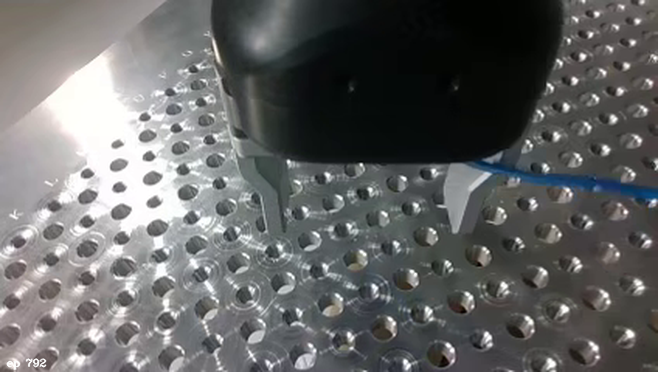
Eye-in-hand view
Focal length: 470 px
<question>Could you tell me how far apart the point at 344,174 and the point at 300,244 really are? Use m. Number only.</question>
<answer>0.038</answer>
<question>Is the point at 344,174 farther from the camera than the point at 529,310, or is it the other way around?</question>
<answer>point at 344,174</answer>
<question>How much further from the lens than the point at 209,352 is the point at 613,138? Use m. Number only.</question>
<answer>0.039</answer>
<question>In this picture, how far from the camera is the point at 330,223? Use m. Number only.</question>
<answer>0.189</answer>
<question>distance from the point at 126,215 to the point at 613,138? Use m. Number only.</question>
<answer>0.209</answer>
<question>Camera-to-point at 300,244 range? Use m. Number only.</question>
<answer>0.186</answer>
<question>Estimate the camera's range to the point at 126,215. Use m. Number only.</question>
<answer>0.200</answer>
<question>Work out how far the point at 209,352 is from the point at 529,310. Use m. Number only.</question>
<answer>0.110</answer>
